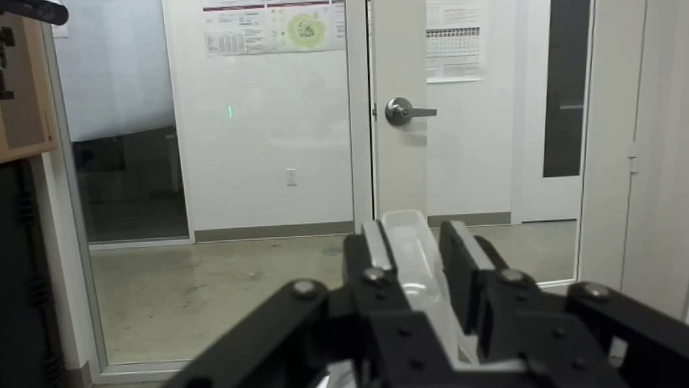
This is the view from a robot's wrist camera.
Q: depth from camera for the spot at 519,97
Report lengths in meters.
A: 2.857m
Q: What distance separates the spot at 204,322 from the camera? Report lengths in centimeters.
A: 222.9cm
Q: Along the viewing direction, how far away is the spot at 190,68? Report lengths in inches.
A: 113.0in
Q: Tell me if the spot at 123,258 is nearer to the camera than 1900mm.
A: no
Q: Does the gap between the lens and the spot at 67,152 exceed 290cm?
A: no
